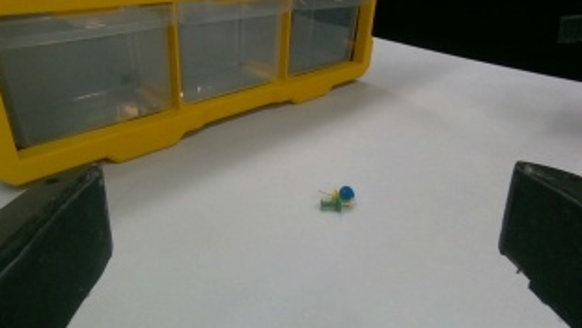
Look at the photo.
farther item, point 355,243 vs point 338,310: point 355,243
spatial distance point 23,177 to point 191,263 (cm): 12.7
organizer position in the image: 150,47
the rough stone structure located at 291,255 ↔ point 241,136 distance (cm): not in the image
